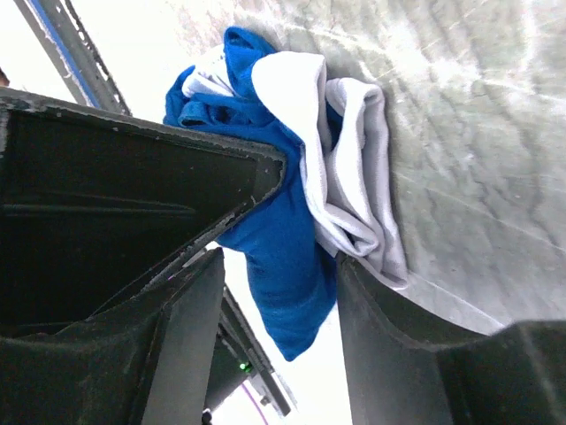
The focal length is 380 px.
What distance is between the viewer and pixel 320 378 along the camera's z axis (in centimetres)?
29.2

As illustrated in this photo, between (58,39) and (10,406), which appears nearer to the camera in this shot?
(10,406)

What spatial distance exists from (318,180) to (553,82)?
0.064 metres

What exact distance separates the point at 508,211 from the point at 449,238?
2.3cm

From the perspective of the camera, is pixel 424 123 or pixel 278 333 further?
pixel 278 333

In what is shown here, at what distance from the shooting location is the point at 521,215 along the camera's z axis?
0.092 m

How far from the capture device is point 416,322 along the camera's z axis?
0.252 ft

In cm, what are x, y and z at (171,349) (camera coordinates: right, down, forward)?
(-2.5, 3.0, 8.6)

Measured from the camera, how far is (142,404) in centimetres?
7.1

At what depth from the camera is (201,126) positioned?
0.424 ft

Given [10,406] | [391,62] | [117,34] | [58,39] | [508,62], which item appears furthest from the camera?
[58,39]

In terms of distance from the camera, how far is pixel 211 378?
1.236ft

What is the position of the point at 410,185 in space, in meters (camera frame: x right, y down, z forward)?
(0.038, -0.008, 0.114)

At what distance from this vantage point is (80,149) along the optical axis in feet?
0.290

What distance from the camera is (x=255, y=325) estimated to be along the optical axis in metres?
0.357

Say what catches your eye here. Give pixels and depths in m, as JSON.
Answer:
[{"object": "underwear", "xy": [284, 239], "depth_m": 0.132}]

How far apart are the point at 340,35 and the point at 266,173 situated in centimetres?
4.6

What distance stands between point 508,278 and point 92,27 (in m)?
0.261
